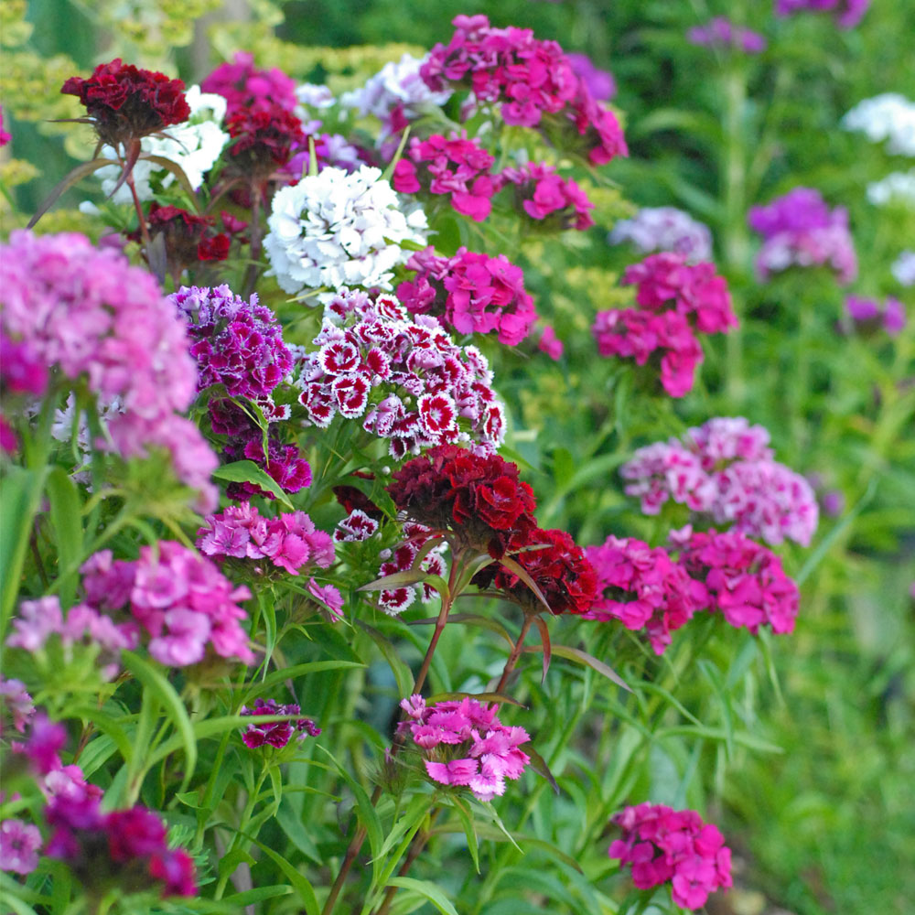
1. In terms of depth, which comes first from the camera: the dark red flower cluster seen at (116, 845) or the magenta bloom seen at (470, 294)?
The dark red flower cluster
2. From the camera, how far is the white flower cluster seen at (340, 231)? Use cm.
73.2 cm
3. What depth does the camera see the deep crimson bloom seen at (466, 496) at? Use cm.
63.4 cm
4. Please tell me the depth of the clustered florets seen at (397, 378) as seen from the camera. Use cm.
68.5 cm
5. So how far away from us is point (138, 116) in this picture? Use cm.
70.3 cm
6. Would you say point (372, 195) sits under 50 cm away from the camera? (yes/no)
No
7. Depth estimate for point (413, 360), please. Use cm.
68.5 cm
8. Camera distance of point (596, 633)? Use cm.
79.9 cm
